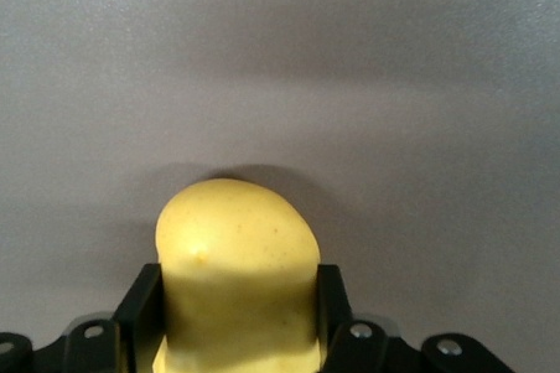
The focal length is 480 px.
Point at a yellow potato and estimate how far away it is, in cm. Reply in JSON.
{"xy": [238, 253], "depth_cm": 13.5}
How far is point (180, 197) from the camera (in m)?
0.15
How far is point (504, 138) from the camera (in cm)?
15.8
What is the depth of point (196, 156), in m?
0.16
